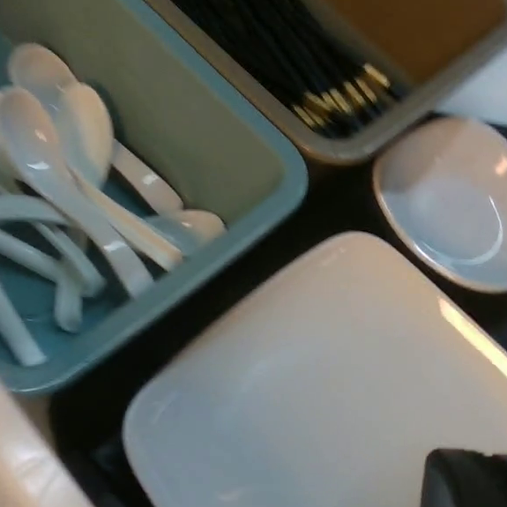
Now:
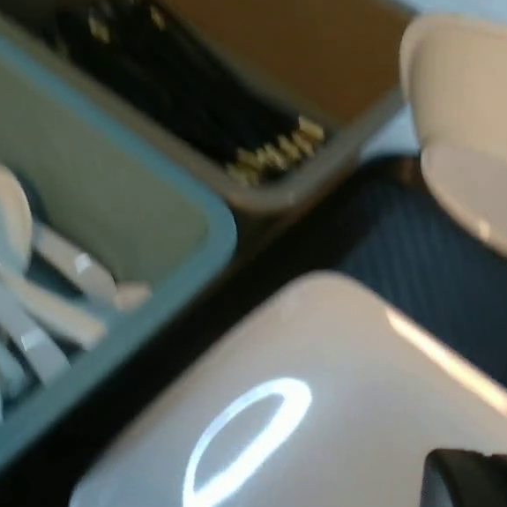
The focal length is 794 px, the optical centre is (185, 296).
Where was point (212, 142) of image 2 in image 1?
[279, 78]
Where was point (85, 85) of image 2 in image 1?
[180, 16]
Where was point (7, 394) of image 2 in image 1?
[85, 294]
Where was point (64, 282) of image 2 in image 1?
[136, 197]
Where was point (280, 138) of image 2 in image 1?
[346, 83]
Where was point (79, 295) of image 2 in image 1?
[151, 214]
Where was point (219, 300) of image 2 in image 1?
[274, 233]
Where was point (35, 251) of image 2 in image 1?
[112, 167]
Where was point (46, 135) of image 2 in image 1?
[136, 59]
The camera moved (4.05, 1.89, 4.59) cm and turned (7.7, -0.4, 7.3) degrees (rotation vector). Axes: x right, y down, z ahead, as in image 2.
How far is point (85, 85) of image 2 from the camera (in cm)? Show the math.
In image 1: (180, 16)
Lens distortion: small
Corrected for the turn = (180, 16) rotated by (-7.7, 0.4, -7.3) degrees = (158, 133)
Parallax in x = 158 - 85 = 73 px
Pixels from centre = 158 - 185 = -27 px
Depth = (focal length · move right - pixels from centre · move ahead) / parallax = (794 · 4.05 - (-27) · 4.59) / 73 = (3215.7 - (-123.93)) / 73 = 3339.63 / 73 = 45.7 cm
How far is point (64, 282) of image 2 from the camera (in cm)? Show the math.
In image 1: (136, 197)
Lens distortion: small
Corrected for the turn = (136, 197) rotated by (-7.7, 0.4, -7.3) degrees = (137, 311)
Parallax in x = 137 - 64 = 73 px
Pixels from centre = 137 - 185 = -48 px
Depth = (focal length · move right - pixels from centre · move ahead) / parallax = (794 · 4.05 - (-48) · 4.59) / 73 = (3215.7 - (-220.32)) / 73 = 3436.02 / 73 = 47.1 cm
